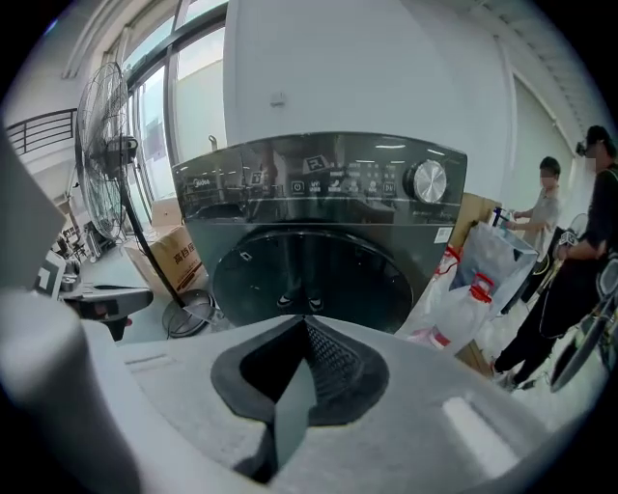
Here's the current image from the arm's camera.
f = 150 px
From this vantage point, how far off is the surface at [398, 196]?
0.192 metres
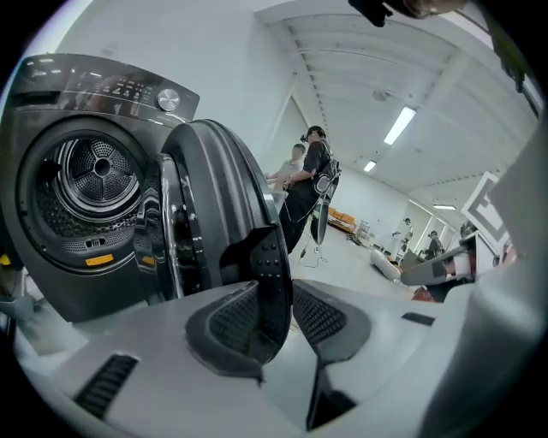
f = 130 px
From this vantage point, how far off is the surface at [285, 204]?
1.297 metres
